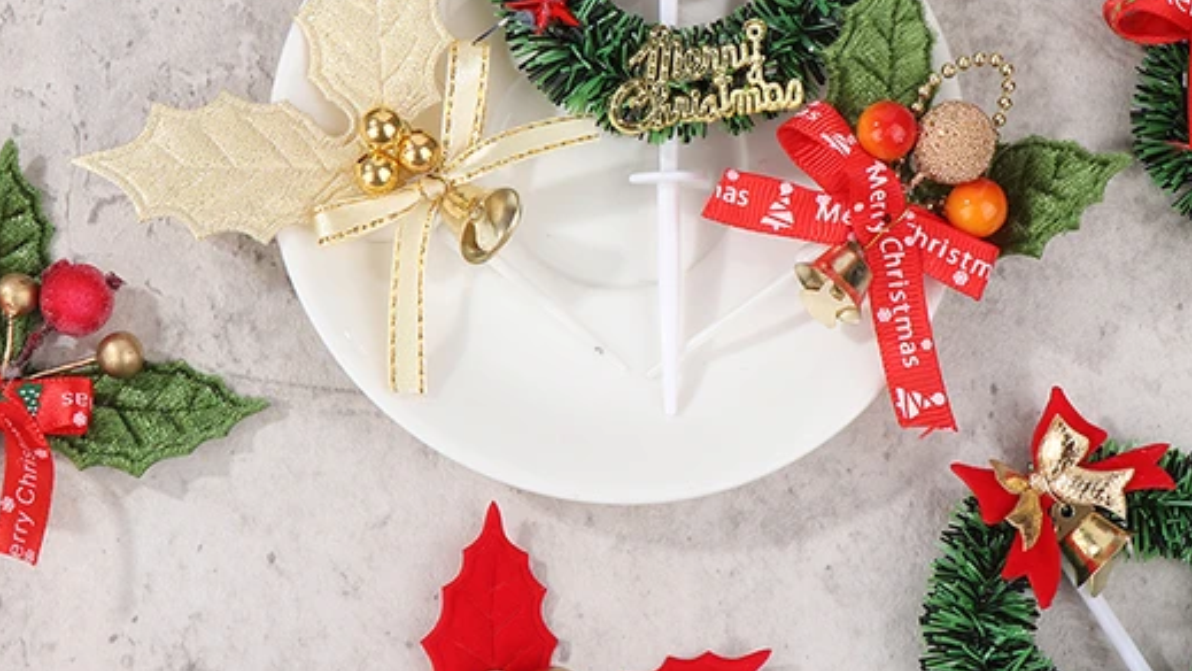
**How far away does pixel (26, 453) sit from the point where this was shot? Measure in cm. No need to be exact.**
45 centimeters

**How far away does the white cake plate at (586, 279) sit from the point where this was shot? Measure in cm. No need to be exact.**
48 centimeters

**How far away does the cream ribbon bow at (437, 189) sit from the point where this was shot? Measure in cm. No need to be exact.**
45 centimeters

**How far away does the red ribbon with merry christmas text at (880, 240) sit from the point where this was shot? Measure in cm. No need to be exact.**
45 centimeters

